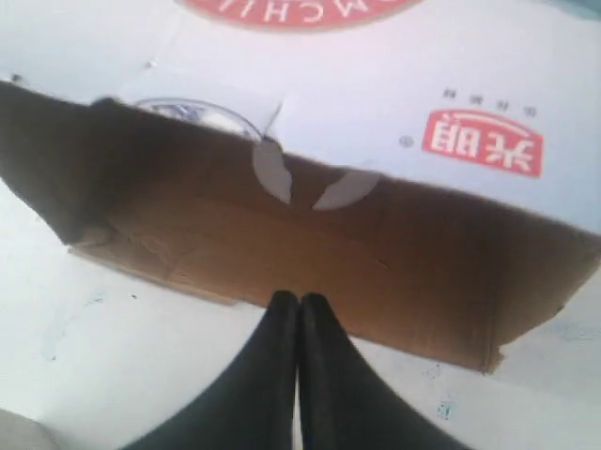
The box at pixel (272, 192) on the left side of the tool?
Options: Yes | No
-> Yes
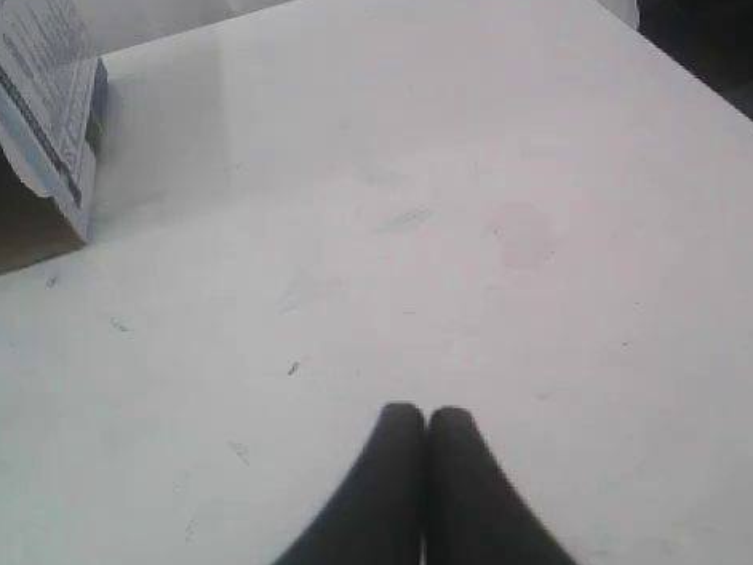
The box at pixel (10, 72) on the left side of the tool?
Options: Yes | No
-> Yes
